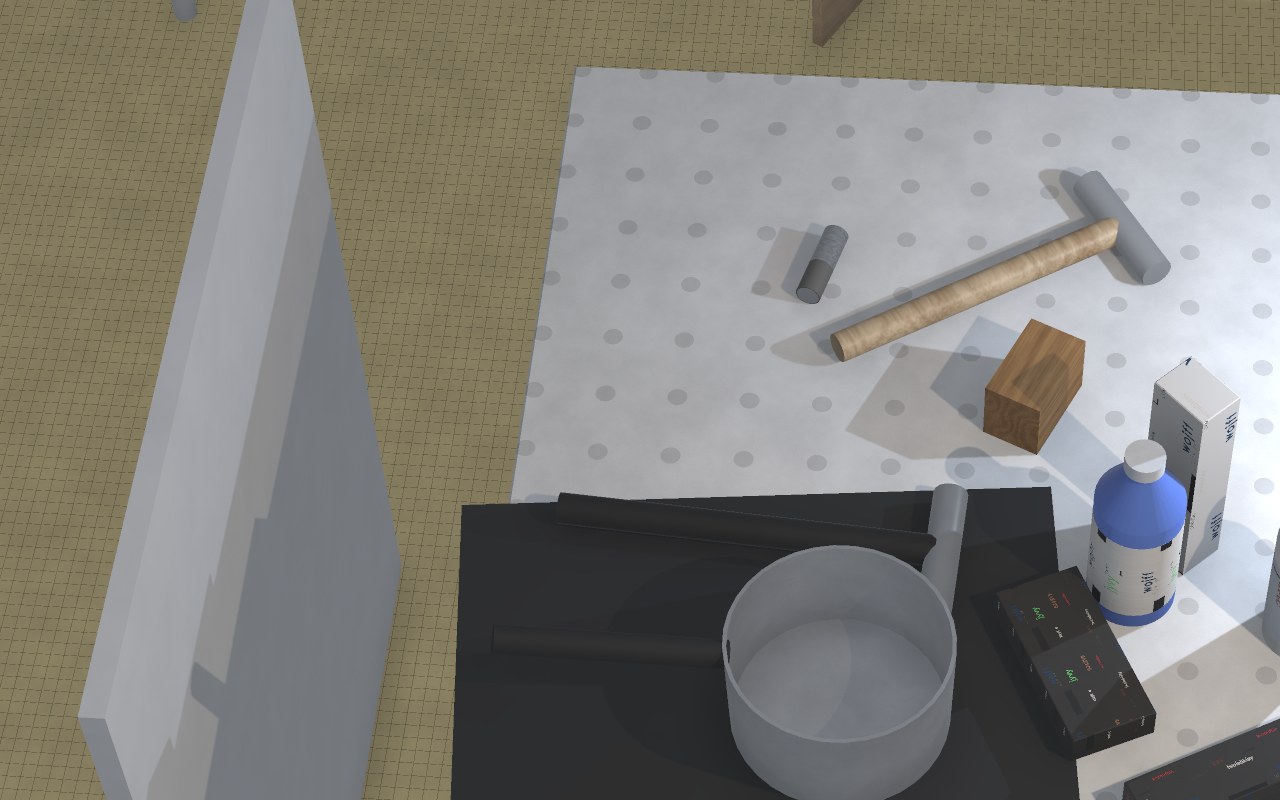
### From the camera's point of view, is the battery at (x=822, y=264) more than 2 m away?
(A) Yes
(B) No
(A) Yes

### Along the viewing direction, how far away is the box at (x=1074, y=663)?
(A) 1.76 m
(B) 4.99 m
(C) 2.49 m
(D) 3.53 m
(C) 2.49 m

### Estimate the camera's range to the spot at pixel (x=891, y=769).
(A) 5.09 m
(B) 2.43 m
(B) 2.43 m

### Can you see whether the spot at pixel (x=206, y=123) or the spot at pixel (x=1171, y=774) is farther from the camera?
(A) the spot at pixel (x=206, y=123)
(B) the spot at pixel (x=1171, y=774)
(A) the spot at pixel (x=206, y=123)

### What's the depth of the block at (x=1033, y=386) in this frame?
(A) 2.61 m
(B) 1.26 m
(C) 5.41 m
(A) 2.61 m

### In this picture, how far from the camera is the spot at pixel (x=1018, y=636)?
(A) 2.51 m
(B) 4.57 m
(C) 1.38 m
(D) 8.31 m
(A) 2.51 m

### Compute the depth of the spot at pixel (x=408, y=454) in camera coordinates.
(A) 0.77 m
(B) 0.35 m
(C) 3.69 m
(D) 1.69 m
(C) 3.69 m

